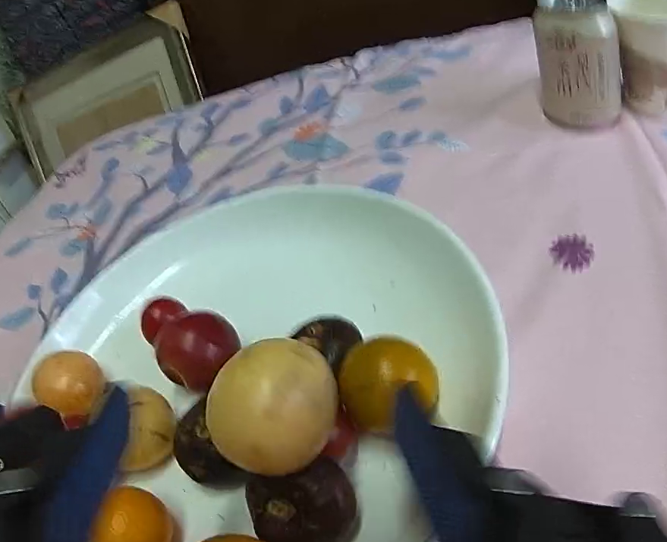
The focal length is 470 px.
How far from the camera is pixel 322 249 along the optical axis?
0.266 m

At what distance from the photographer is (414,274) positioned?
0.741ft

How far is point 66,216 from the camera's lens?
44.6cm

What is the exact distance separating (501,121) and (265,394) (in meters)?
0.291

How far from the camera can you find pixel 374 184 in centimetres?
31.8

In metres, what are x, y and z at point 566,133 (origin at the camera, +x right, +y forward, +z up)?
(0.173, 0.301, 0.098)

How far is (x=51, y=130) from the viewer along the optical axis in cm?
116.4

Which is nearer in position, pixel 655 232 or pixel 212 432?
pixel 212 432

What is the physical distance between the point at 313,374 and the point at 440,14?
39.69 inches

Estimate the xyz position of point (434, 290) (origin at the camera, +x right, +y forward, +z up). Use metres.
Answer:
(0.047, 0.213, -0.009)

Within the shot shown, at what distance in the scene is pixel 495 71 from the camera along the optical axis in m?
0.386

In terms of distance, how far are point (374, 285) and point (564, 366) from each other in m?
0.105

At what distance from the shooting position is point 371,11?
3.045 ft

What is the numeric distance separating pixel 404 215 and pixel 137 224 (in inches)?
9.70

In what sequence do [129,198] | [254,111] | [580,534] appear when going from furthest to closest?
[254,111]
[129,198]
[580,534]

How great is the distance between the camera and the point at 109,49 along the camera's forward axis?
1.038 metres

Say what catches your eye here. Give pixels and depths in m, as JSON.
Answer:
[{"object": "yellow fruit", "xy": [271, 406], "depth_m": 0.132}, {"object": "plate", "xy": [307, 237], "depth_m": 0.272}]

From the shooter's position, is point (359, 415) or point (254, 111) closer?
point (359, 415)
